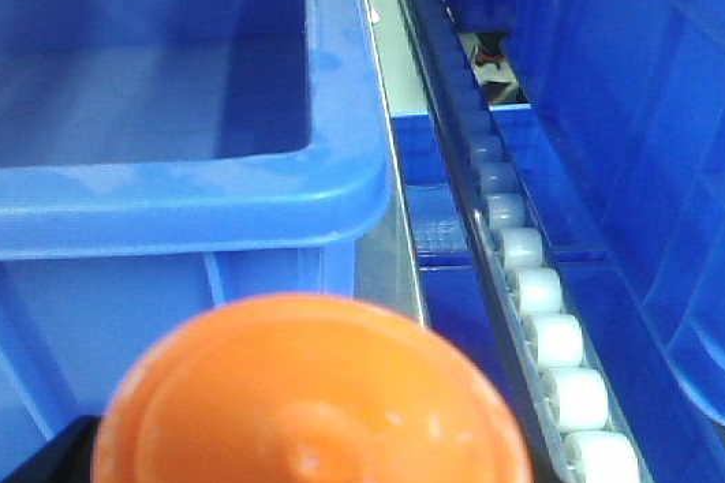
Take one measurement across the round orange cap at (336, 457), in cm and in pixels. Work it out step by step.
Physical span ≈ 5.0 cm
Edge pixels: (93, 457), (527, 457)
Apparent span = 527 - 93 = 434 px
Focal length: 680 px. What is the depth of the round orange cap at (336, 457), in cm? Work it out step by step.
Distance = focal length · physical span / apparent span = 680 · 5.0 / 434 = 7.8 cm
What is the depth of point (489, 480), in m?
0.07
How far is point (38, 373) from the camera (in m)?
0.21
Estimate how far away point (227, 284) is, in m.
0.17
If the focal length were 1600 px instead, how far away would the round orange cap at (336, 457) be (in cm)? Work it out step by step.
Distance = focal length · physical span / apparent span = 1600 · 5.0 / 434 = 18.4 cm
